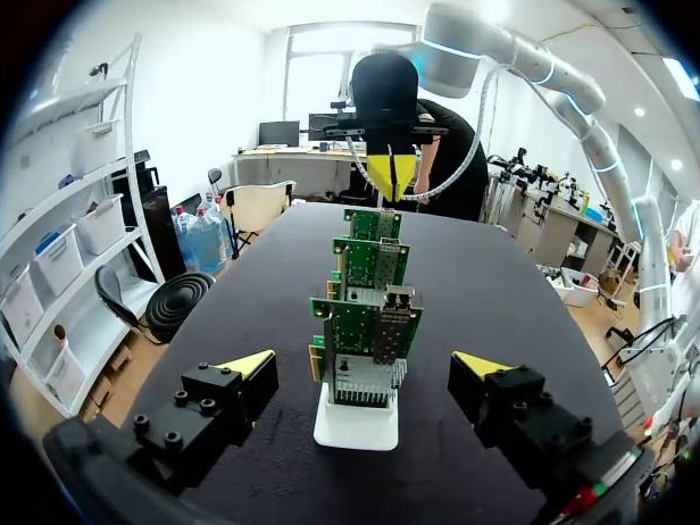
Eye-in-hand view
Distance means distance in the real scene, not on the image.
Q: How far is the spot at (x=378, y=431) located from the spot at (x=418, y=361)?
A: 10.6 cm
Q: Say the depth of the spot at (x=463, y=358).
A: 9.5 cm
Q: From where this photo was taken, how far away is the spot at (x=518, y=328)?
A: 30.3 cm
